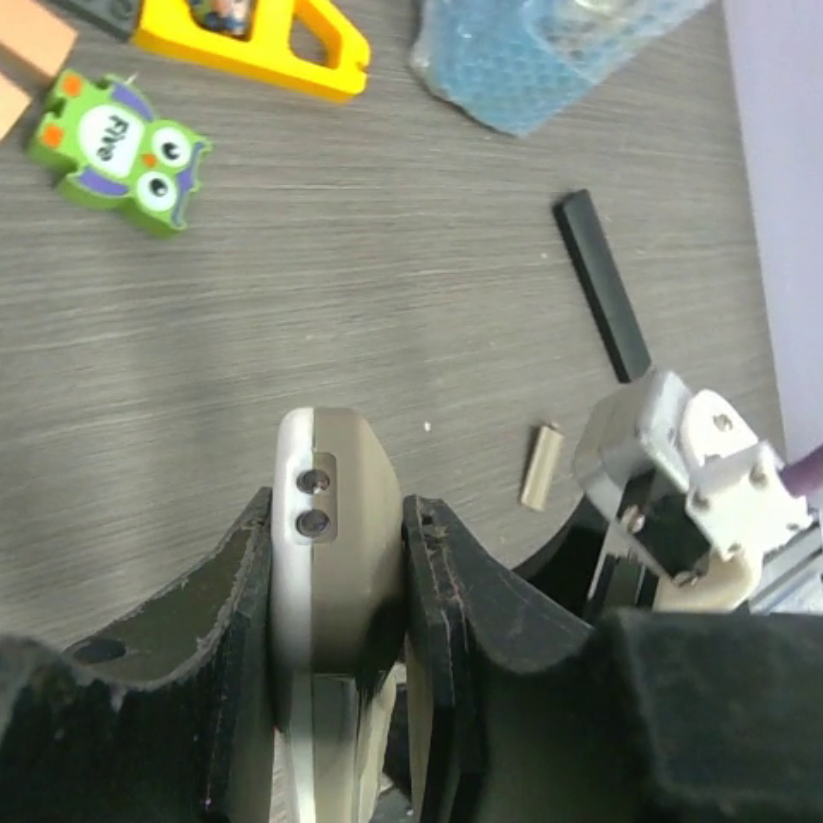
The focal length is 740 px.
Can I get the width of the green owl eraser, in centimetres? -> 6.7
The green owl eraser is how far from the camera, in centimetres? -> 31.5
